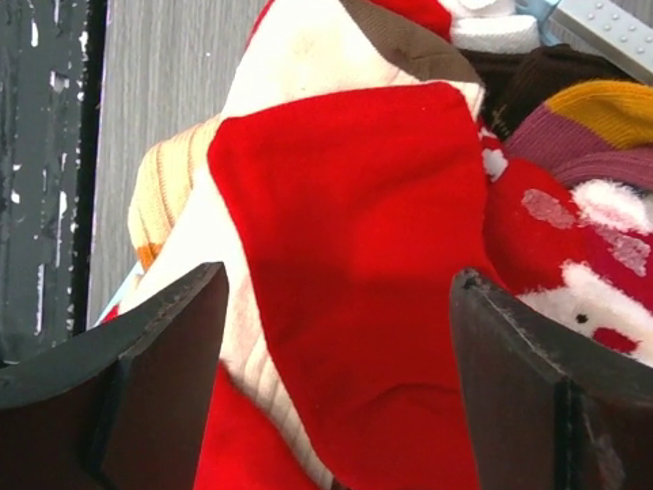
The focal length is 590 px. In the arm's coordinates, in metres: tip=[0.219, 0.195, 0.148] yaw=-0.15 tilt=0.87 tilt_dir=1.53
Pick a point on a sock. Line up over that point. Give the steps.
Sock: at (629, 133)
Spot straight below the gripper: (341, 270)
Error right in the picture ≈ 0.093 m
Error up in the picture ≈ 0.043 m
Picture right, in the arm's axes = (cos(yaw), sin(yaw)) = (cos(-0.15), sin(-0.15)) = (0.989, -0.149)
Picture up, in the arm's axes = (-sin(yaw), cos(yaw)) = (0.149, 0.989)
Move = error right · picture right + error up · picture up = 0.093 · (0.989, -0.149) + 0.043 · (0.149, 0.989) = (0.098, 0.029) m
Goal = tip + move = (0.219, 0.195) + (0.098, 0.029) = (0.317, 0.224) m
Length of the move = √(0.098² + 0.029²) = 0.102 m
Lined up to begin with (within 0.02 m)? 0.102 ≥ 0.02, so no
